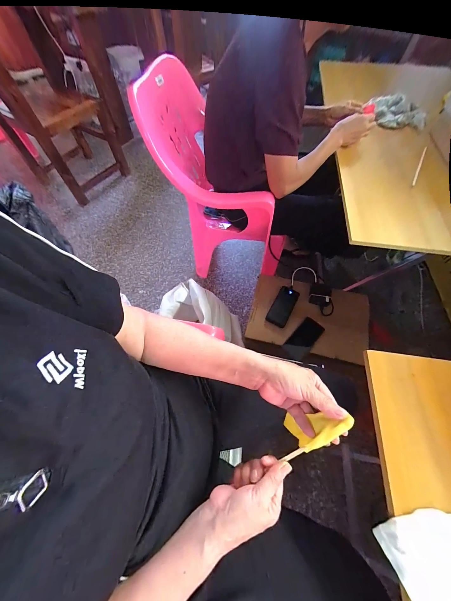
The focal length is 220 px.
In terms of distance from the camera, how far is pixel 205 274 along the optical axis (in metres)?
1.097

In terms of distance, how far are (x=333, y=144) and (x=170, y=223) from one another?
3.116ft

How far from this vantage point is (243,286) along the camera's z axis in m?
1.071

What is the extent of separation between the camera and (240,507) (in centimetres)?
27.2

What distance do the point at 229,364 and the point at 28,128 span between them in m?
1.655

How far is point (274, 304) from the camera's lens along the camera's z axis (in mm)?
816

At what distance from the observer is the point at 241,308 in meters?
1.029

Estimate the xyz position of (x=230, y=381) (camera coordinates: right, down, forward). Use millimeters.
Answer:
(7, 126, 341)

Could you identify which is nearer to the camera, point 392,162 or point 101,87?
point 392,162

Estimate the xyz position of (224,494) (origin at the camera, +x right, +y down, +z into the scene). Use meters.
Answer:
(-0.002, 0.264, 0.298)

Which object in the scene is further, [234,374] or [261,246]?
[261,246]

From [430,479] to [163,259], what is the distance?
116.9 cm

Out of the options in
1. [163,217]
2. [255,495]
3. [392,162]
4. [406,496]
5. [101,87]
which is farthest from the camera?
[101,87]

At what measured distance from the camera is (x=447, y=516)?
30.1cm

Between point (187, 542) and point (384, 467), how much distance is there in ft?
1.006

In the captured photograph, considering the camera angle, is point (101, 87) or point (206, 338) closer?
point (206, 338)

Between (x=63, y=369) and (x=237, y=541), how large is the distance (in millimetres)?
287

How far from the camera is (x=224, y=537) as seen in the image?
0.852ft

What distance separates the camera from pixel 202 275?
1.103m

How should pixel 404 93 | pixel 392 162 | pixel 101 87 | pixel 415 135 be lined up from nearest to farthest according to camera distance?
pixel 392 162, pixel 415 135, pixel 404 93, pixel 101 87

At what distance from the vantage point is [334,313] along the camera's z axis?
0.780 m

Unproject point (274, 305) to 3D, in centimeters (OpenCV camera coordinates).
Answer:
(18.1, 1.7, 81.5)

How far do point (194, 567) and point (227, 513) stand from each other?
59 millimetres
